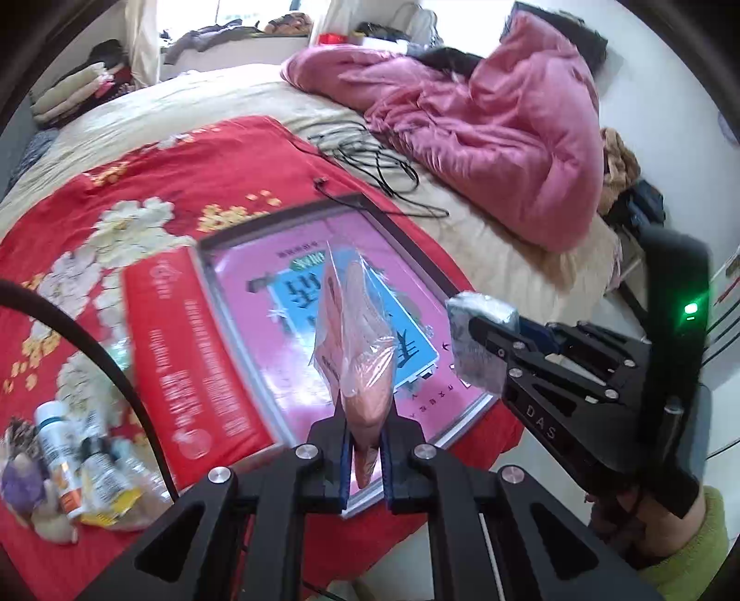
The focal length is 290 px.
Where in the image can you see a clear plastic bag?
[358,337]

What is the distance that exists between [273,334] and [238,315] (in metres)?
0.043

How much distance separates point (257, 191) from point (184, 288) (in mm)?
262

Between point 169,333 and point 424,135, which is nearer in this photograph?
point 169,333

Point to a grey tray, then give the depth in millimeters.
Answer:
(373,218), 363 millimeters

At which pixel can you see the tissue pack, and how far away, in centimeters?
[467,356], 20.4 centimeters

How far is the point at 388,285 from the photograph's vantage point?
32.1 centimetres

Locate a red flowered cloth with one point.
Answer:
(138, 184)

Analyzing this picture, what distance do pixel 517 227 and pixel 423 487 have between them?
1.618ft

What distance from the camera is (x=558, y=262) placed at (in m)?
0.468

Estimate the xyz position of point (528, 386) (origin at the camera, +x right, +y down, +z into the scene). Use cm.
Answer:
(7.5, 2.9, 11.5)

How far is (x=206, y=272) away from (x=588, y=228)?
0.550 meters

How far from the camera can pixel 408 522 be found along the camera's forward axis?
208 millimetres

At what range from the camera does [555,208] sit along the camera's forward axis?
13.90 inches

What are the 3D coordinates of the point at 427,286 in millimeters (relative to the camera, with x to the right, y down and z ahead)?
(71, -44, 333)

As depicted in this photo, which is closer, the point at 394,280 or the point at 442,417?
the point at 442,417

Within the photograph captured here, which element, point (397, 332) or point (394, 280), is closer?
point (397, 332)

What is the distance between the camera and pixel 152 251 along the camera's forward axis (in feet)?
0.906

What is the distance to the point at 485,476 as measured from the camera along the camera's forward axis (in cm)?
6.6

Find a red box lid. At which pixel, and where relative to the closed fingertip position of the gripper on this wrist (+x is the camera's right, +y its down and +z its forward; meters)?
[184, 361], offset (-0.114, -0.011, 0.020)

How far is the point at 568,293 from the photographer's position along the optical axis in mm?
425

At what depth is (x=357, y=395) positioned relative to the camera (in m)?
0.086
